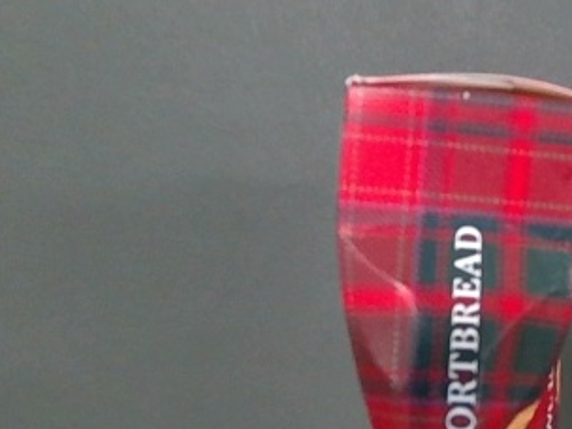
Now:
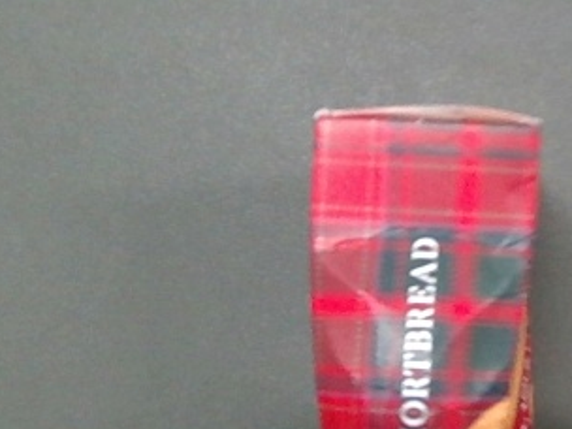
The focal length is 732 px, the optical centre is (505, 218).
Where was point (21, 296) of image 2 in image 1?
[200, 279]
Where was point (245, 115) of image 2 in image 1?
[333, 154]
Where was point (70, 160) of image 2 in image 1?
[223, 190]
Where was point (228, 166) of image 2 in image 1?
[325, 189]
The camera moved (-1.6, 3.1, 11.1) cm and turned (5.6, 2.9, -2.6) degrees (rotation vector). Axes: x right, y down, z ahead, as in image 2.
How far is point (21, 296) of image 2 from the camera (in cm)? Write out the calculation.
In image 1: (200, 279)
Lens distortion: small
Without the rotation = (200, 279) rotated by (-5.6, -2.9, 2.6) degrees = (147, 339)
Disparity in x = 147 − 21 = 126 px
Pixels from centre = 147 − 505 = -358 px
Depth = (focal length × move right − pixels from centre × move ahead) / disparity = (732 × (-1.6) − (-358) × 11.1) / 126 = (-1171.2 − (-3973.8)) / 126 = 2802.6 / 126 = 22.2 cm
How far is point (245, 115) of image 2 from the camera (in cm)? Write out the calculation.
In image 1: (333, 154)
Lens distortion: small
Without the rotation = (333, 154) rotated by (-5.6, -2.9, 2.6) degrees = (296, 217)
Disparity in y = 217 − 115 = 102 px
Pixels from centre = 217 − 218 = -1 px
Depth = (focal length × move down − pixels from centre × move ahead) / disparity = (732 × 3.1 − (-1) × 11.1) / 102 = (2269.2 − (-11.1)) / 102 = 2280.3 / 102 = 22.4 cm
